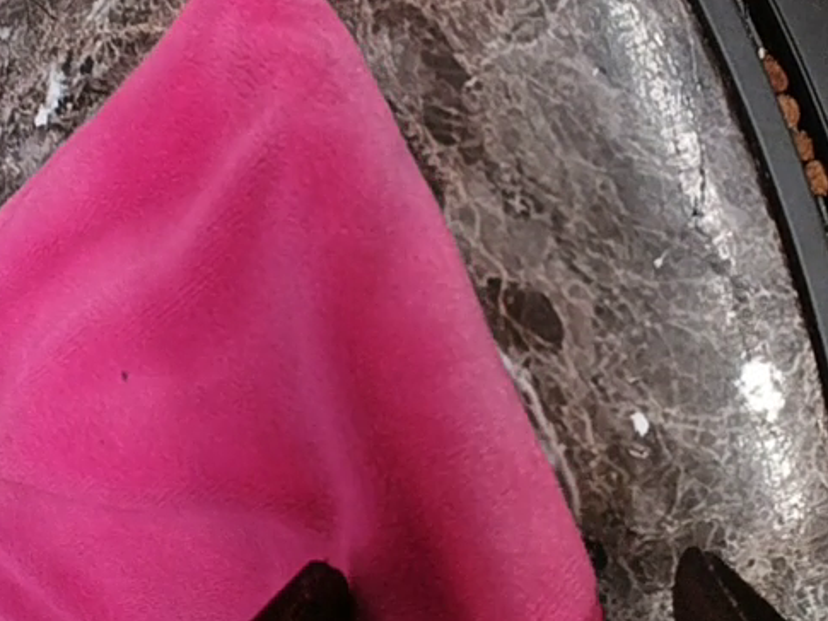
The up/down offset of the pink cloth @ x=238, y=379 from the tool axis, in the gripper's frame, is two centimetres up.
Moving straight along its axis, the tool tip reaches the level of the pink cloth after three centimetres.
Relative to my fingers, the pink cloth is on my left.
